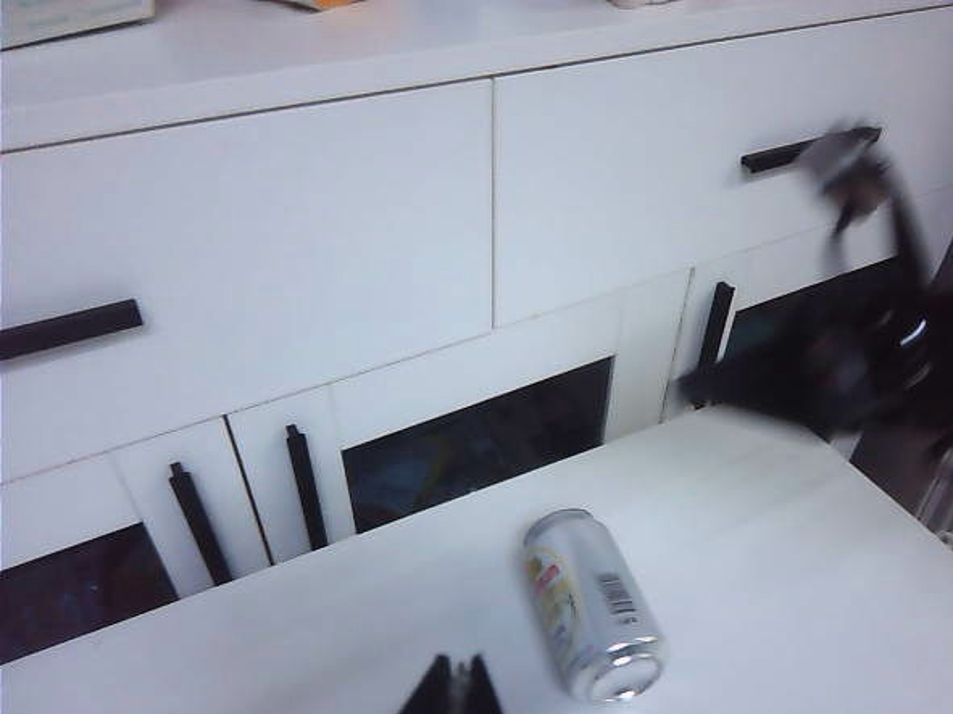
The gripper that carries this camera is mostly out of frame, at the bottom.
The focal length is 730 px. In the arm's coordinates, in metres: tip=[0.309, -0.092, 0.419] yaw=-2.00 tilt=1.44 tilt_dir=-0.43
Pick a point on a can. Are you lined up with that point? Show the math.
Can: at (603, 635)
Spot straight below the gripper: below the image
Offset right in the image ≈ 0.054 m
Offset up in the image ≈ 0.207 m
Image right, in the arm's axes = (cos(yaw), sin(yaw)) = (cos(-2.00), sin(-2.00)) = (-0.416, -0.909)
Image up, in the arm's axes = (-sin(yaw), cos(yaw)) = (0.909, -0.416)
Move = offset right * image right + offset up * image up = 0.054 * (-0.416, -0.909) + 0.207 * (0.909, -0.416) = (0.166, -0.135) m
Target = tip + move = (0.309, -0.092) + (0.166, -0.135) = (0.475, -0.227) m
Length of the move = sqrt(0.166^2 + (-0.135)^2) = 0.214 m
Lined up (within 0.02 m)? 0.214 >= 0.02, so no
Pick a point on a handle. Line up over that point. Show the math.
Handle: at (34, 337)
Spot straight below the gripper: below the image
Offset right in the image ≈ -0.249 m
Offset up in the image ≈ 0.268 m
Image right, in the arm's axes = (cos(yaw), sin(yaw)) = (cos(-2.00), sin(-2.00)) = (-0.416, -0.909)
Image up, in the arm's axes = (-sin(yaw), cos(yaw)) = (0.909, -0.416)
Move = offset right * image right + offset up * image up = -0.249 * (-0.416, -0.909) + 0.268 * (0.909, -0.416) = (0.347, 0.115) m
Target = tip + move = (0.309, -0.092) + (0.347, 0.115) = (0.656, 0.023) m
Length of the move = sqrt(0.347^2 + 0.115^2) = 0.366 m
Lined up to begin with (within 0.02 m)? 0.366 >= 0.02, so no
